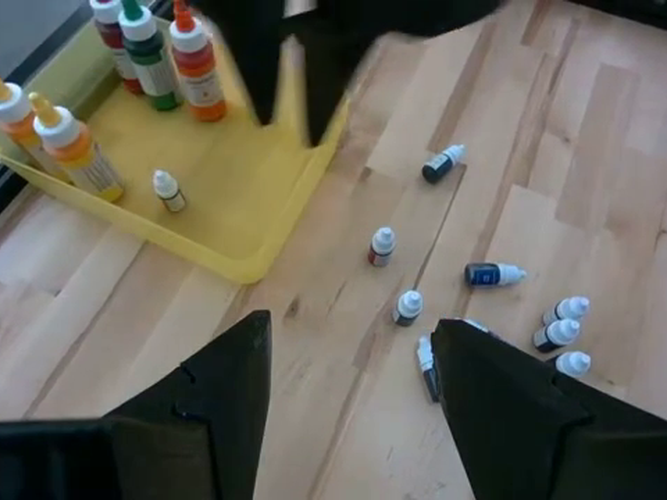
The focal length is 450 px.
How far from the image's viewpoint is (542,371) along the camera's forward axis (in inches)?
3.01

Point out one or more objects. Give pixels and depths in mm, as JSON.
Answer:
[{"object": "tray", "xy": [238, 209], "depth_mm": 403}]

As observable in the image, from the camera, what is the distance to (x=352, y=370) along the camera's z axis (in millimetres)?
347

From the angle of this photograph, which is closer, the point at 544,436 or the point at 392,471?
the point at 544,436

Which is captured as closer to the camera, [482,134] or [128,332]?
[128,332]

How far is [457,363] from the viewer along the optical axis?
0.091 m

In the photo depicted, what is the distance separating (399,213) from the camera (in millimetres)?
407

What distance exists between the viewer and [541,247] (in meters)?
0.399

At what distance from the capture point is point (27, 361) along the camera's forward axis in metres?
0.337

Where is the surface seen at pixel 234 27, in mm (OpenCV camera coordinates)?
(-51, -114, 228)

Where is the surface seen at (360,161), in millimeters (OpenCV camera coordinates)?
(25, -84, 430)

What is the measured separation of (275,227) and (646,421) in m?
0.304

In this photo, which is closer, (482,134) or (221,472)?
(221,472)

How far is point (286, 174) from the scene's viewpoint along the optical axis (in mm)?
419

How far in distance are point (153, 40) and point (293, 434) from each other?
0.339 m

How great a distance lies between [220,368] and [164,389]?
1.0 cm

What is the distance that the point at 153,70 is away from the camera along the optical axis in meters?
0.398

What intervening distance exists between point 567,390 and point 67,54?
47.4 cm
